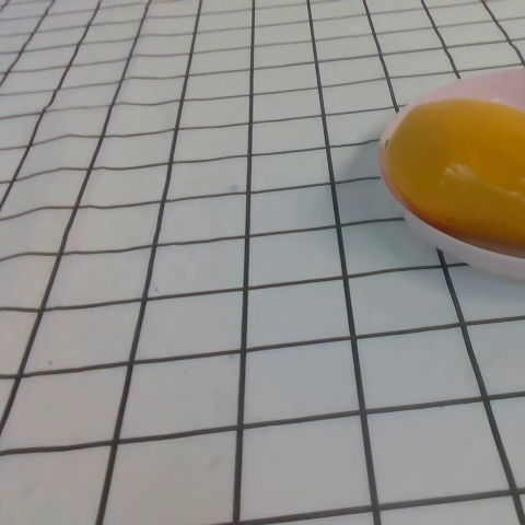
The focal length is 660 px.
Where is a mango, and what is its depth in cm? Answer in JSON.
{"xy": [485, 170], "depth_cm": 29.1}
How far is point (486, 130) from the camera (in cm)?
29.9
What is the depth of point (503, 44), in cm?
48.9
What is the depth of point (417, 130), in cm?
31.5
